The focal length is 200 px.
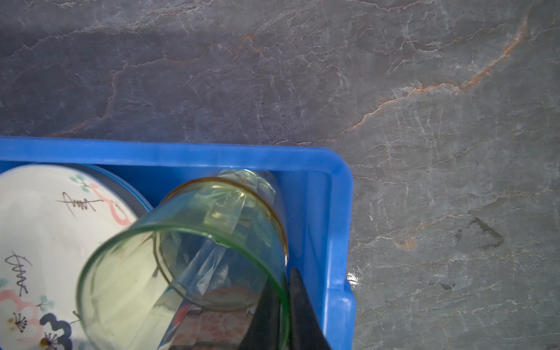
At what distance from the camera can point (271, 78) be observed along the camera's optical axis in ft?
0.639

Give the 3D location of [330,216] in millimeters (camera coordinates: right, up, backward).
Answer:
(26, -25, -110)

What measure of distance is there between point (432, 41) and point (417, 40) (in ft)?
0.047

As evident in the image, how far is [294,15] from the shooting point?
0.186 meters

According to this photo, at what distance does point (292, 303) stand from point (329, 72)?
18.5 cm

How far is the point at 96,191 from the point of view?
0.558 feet

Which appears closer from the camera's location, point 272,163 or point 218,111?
point 272,163

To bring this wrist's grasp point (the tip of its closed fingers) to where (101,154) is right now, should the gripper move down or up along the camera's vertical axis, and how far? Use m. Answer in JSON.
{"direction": "up", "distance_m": 0.058}

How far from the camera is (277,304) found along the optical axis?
7.2cm

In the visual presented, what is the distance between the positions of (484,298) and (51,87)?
51.1cm

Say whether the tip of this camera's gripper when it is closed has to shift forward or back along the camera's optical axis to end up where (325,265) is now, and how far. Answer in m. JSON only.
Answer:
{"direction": "forward", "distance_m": 0.022}

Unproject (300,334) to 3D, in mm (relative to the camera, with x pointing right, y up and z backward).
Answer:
(5, -47, -59)

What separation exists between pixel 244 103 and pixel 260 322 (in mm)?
176

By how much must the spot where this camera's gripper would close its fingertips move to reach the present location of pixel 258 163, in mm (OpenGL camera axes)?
(-12, 53, -13)

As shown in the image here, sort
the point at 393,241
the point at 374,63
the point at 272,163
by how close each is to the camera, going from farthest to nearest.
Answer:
the point at 393,241
the point at 374,63
the point at 272,163

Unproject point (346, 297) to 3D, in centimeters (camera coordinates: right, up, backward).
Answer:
(3.8, -7.1, -11.6)

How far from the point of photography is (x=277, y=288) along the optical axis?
0.076 m

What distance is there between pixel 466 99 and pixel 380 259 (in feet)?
0.565

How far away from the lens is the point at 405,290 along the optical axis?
0.219 metres

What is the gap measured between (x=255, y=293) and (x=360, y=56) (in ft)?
0.670

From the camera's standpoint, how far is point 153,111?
20.3 cm

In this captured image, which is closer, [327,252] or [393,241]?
[327,252]

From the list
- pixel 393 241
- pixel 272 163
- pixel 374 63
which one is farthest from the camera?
pixel 393 241

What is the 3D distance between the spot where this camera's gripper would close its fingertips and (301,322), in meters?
0.032

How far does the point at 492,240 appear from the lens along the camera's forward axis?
8.20 inches

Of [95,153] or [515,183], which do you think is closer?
[95,153]

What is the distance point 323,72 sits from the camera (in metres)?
0.192
